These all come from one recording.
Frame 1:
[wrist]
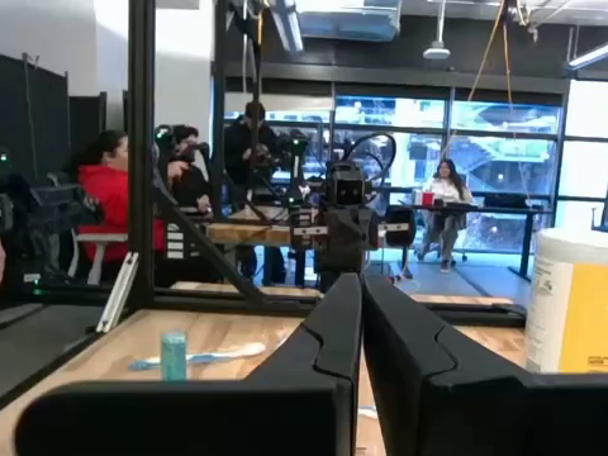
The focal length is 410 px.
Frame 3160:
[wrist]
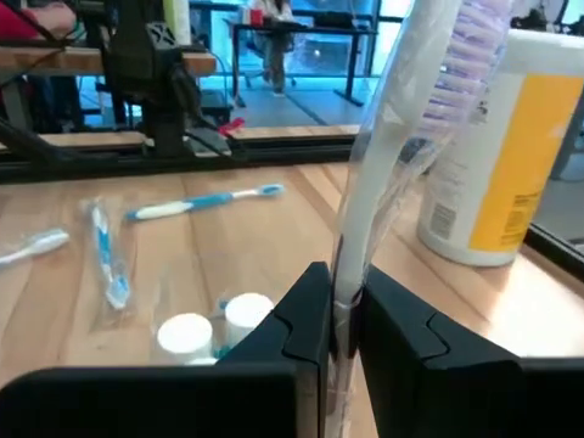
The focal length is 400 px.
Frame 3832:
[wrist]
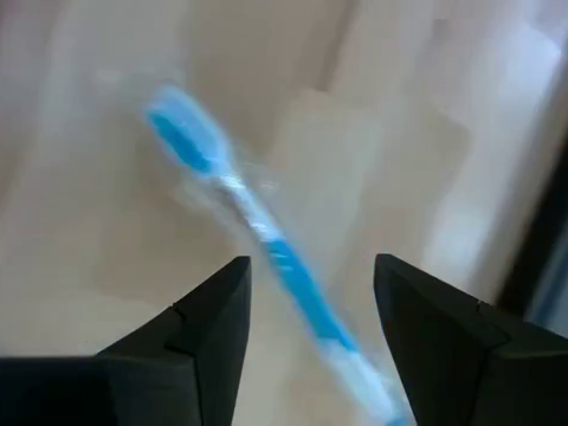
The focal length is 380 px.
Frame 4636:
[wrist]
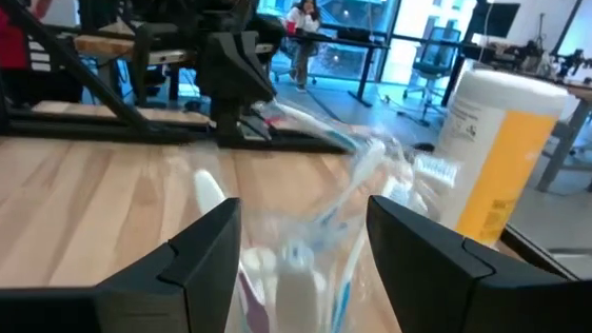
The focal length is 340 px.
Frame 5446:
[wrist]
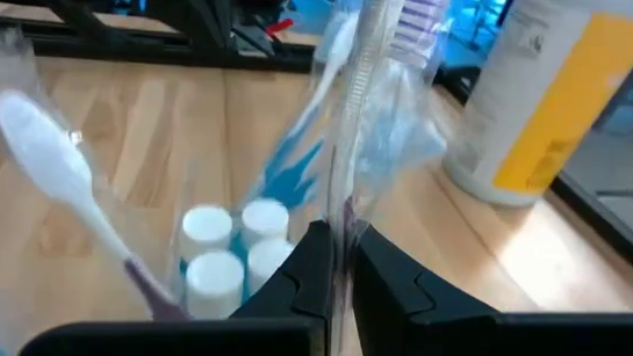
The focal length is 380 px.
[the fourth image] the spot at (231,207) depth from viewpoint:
10 centimeters.
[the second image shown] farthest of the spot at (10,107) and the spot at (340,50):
The spot at (340,50).
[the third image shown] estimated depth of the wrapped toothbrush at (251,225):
15 centimeters.
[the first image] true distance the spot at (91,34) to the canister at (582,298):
407 centimeters.
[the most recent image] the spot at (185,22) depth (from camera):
28 centimeters.
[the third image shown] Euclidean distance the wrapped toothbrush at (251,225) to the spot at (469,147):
11 centimeters.
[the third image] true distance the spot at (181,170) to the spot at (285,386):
10 centimeters.
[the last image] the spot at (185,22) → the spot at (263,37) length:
26 centimeters.
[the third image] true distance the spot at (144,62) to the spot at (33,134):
4 centimeters.
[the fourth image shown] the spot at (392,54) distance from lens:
470 centimeters.
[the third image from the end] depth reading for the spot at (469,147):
17 centimeters.
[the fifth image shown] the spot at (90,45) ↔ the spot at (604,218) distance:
61 centimeters.
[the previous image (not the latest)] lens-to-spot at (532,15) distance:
371 centimeters.
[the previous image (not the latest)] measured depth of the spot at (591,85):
302 centimeters.
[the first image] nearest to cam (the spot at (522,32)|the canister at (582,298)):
The canister at (582,298).
